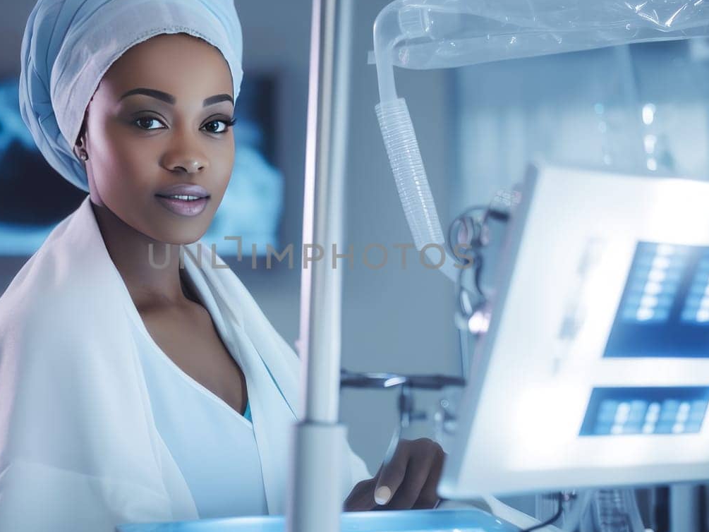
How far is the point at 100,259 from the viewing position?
3.17 ft

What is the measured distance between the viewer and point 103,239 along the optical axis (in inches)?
40.7

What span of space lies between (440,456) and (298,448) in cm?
49

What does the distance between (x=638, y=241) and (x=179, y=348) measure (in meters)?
0.70

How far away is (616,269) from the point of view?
18.1 inches

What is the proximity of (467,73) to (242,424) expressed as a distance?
190cm

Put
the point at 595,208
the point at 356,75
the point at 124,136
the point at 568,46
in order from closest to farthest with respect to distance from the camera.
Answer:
the point at 595,208 → the point at 568,46 → the point at 124,136 → the point at 356,75

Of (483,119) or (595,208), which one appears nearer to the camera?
(595,208)

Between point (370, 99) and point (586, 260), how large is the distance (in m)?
2.26

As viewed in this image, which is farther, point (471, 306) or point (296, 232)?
point (296, 232)

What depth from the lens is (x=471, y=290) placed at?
0.50 metres

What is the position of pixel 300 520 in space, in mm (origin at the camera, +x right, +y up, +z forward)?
(-27, -127, 417)

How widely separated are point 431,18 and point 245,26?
1862 millimetres

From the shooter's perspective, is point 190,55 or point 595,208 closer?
point 595,208

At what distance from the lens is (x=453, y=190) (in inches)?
104

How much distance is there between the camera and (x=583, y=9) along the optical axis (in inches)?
31.2

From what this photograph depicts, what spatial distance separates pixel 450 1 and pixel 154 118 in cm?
40

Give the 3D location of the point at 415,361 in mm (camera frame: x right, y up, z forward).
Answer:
(189, -300, 2649)

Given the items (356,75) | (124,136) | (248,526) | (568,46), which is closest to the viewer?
(248,526)

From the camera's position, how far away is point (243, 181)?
2.52 metres

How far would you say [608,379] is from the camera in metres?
0.48

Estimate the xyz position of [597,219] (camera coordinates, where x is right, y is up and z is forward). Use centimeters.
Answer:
(13, 2, 44)

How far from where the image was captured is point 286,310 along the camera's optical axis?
2637 millimetres
